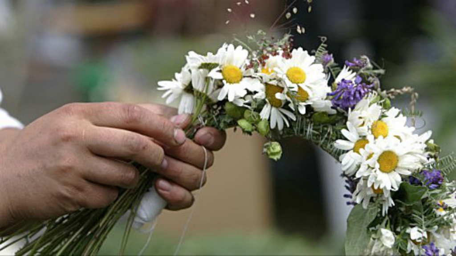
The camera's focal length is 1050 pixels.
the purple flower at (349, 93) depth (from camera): 85.1 cm
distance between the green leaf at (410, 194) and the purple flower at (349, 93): 9.5 cm
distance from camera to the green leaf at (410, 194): 83.2 cm
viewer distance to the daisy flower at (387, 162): 82.4 cm
